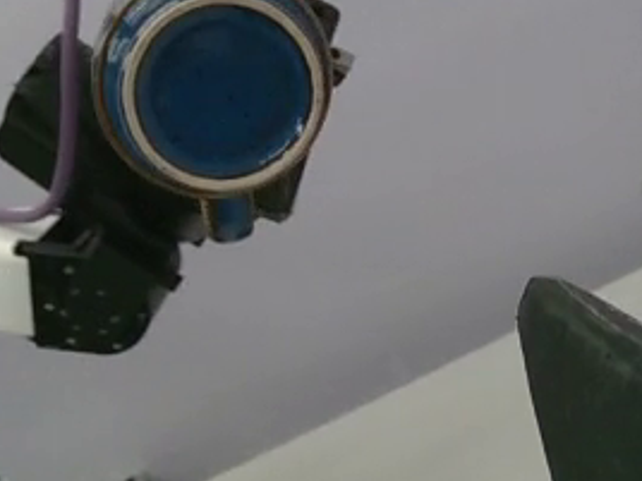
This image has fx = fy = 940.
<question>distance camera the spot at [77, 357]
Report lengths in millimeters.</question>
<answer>892 millimeters.</answer>
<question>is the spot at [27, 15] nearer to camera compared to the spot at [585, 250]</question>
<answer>Yep.</answer>
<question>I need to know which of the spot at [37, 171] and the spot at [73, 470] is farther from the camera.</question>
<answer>The spot at [73, 470].</answer>
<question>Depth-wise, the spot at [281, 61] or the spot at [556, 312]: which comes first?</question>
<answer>The spot at [556, 312].</answer>
